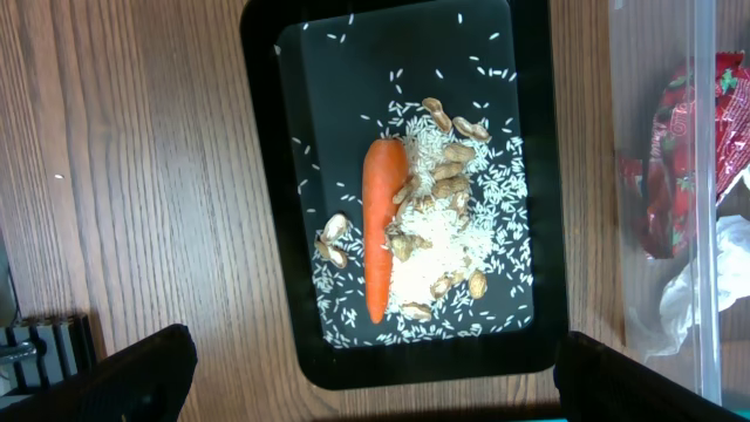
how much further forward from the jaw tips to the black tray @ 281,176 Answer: ~19.5 cm
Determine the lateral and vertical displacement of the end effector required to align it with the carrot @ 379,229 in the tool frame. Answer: 0.2 cm to the right, 5.5 cm down
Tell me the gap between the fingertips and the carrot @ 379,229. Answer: ~17.1 cm
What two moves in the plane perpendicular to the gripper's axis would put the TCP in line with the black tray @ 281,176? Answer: 7.0 cm to the left, 2.8 cm down
